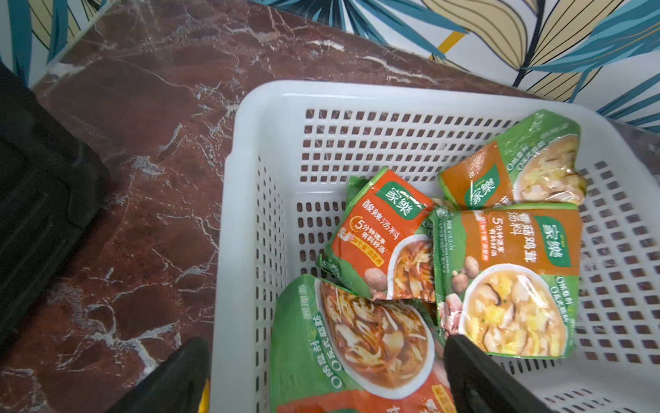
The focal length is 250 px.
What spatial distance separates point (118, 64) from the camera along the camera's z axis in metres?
0.285

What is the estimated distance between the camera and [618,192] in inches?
9.17

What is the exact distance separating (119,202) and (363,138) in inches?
9.13

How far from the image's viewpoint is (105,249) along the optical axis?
0.695 ft

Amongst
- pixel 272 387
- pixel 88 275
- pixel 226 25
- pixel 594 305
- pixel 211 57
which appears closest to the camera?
pixel 272 387

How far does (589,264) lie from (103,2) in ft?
2.308

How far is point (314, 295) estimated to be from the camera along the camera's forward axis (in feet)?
0.542

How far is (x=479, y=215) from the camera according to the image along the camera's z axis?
0.763 feet

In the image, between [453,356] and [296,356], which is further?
[296,356]

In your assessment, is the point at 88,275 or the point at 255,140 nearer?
the point at 255,140

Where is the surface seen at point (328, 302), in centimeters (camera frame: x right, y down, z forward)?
(-0.1, 6.2, 17.2)

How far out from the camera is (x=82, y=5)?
1.131 ft

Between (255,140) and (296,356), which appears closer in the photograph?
(296,356)

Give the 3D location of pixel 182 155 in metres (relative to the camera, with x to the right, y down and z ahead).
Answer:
(-0.155, -0.050, 0.258)

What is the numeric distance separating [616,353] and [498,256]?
13.1 centimetres

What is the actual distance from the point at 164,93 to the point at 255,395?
30.7 cm

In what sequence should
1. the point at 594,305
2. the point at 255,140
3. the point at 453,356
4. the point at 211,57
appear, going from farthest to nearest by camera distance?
the point at 211,57 > the point at 594,305 > the point at 255,140 > the point at 453,356

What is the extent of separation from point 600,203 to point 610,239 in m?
0.033

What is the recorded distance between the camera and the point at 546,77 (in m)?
0.432

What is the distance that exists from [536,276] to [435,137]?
148 millimetres

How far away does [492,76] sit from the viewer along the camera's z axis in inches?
17.49

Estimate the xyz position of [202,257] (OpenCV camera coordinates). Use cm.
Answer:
(-11.6, 4.3, 22.5)

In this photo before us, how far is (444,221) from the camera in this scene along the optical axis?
231 mm
